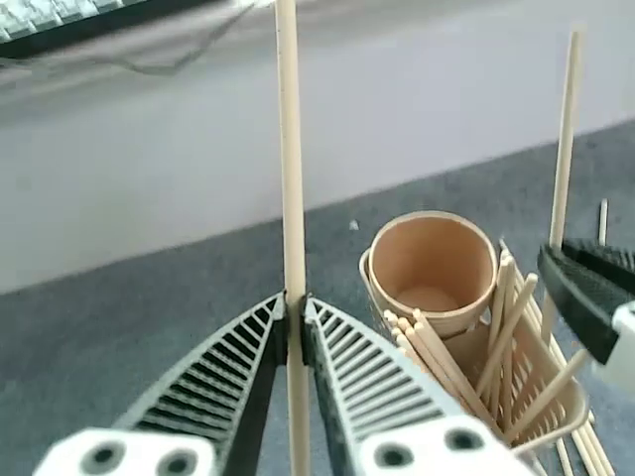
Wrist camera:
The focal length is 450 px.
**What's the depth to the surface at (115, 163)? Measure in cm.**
54.9 cm, roughly.

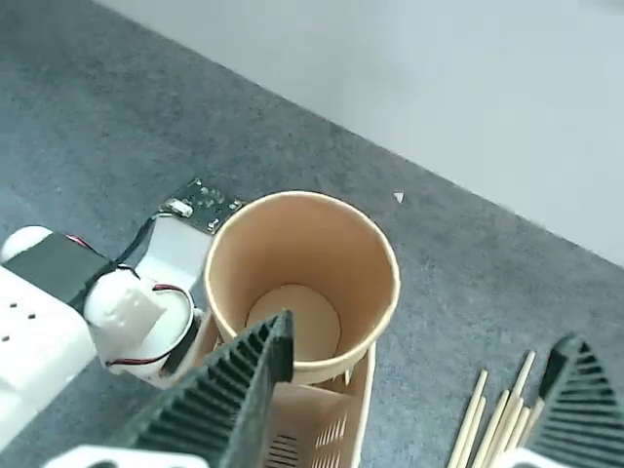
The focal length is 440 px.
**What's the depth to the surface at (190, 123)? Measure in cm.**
42.7 cm, roughly.

